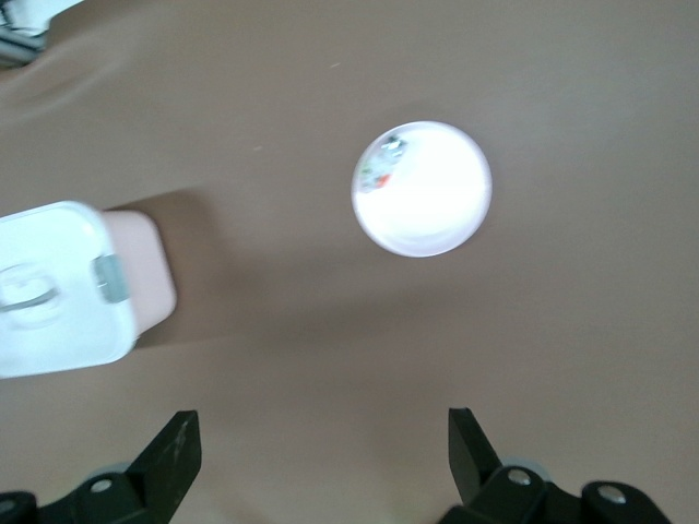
Question: depth of the spot at (364,355)
Answer: 672 mm.

Question: Estimate how far from the lens the spot at (581,84) is.
Answer: 524 mm.

Question: How far off is the spot at (338,139) from the spot at (581,84)?
Answer: 324 mm.

Question: Please tell me the depth of the spot at (402,39) as seen from the camera.
Answer: 567 mm.

Question: Estimate depth: the spot at (421,282).
Answer: 626 mm.

Question: Distance of the spot at (201,95) from the lens?
Answer: 655 mm.

Question: Distance between the spot at (364,355) and the spot at (201,95) please
Answer: 481 mm.

